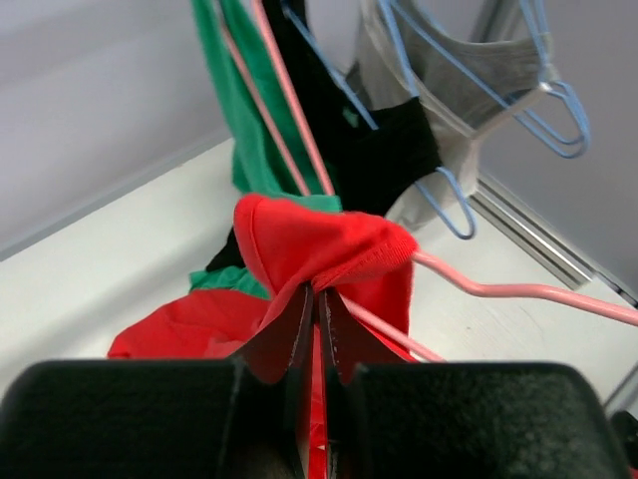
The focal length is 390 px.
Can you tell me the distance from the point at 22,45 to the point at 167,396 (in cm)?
59.7

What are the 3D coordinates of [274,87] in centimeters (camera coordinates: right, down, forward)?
(-5.5, -18.6, 45.8)

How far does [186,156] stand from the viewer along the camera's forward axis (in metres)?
0.709

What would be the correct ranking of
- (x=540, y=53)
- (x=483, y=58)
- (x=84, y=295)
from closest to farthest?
(x=540, y=53), (x=483, y=58), (x=84, y=295)

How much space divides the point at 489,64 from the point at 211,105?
48.1 cm

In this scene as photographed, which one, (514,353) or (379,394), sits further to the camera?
(514,353)

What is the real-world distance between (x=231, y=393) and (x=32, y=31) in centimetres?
59.5

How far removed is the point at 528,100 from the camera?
348 mm

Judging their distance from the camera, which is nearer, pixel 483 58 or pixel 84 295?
pixel 483 58

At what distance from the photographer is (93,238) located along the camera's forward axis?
0.623 metres

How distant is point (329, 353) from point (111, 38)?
59.0 centimetres

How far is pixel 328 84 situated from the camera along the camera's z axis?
394 mm

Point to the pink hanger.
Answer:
[518,291]

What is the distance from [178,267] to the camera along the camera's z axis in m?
0.600

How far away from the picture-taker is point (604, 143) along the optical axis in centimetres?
52.6

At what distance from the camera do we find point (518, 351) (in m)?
0.549

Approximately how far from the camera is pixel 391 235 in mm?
136

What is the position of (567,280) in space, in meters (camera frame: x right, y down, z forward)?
(0.378, 0.054, 0.595)
